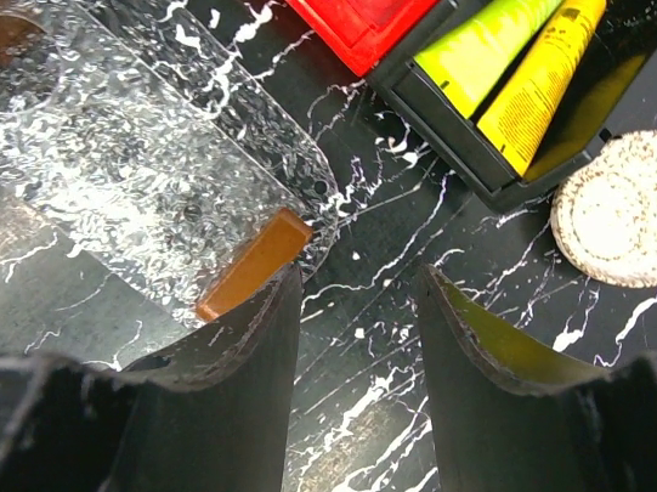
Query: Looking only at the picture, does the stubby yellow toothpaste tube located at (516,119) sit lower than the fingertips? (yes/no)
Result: No.
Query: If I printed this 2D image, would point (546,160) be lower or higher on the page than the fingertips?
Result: Point (546,160) is higher in the 2D image.
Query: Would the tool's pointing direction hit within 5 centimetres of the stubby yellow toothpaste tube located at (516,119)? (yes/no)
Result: No
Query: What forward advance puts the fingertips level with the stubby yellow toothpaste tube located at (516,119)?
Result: About 14.9 centimetres along the axis.
